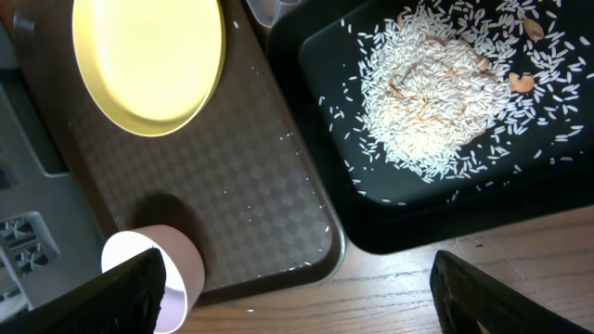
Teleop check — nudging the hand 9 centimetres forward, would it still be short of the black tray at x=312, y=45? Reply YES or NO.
YES
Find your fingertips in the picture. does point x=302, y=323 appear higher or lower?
Point x=302, y=323 is lower in the picture.
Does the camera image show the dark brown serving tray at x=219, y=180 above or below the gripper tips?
In the camera image, the dark brown serving tray at x=219, y=180 is above the gripper tips.
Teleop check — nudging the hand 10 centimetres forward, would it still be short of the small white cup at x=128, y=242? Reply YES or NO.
YES
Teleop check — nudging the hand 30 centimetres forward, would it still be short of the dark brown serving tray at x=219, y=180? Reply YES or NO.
NO
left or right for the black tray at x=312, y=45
Right, as far as I can tell.
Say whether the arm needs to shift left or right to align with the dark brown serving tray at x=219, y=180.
Left!
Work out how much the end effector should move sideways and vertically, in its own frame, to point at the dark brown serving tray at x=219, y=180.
You'd move 7.8 centimetres left and 7.1 centimetres down.
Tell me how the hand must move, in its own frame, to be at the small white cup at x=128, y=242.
The gripper should go 17.6 centimetres left, 13.3 centimetres down and 18.0 centimetres forward.
